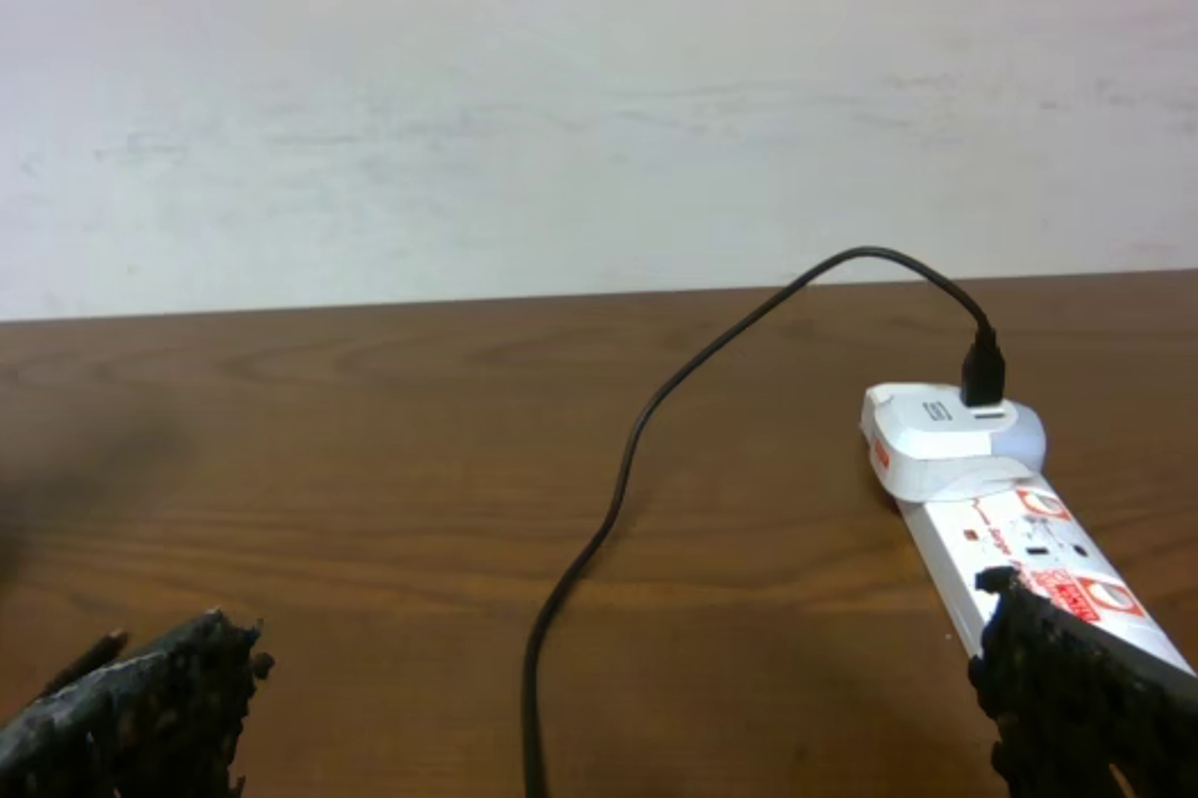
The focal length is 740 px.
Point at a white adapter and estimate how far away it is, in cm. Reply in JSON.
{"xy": [955, 455], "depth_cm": 32.0}
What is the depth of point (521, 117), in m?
0.548
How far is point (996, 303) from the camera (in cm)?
54.3
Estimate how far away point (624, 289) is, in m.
0.615
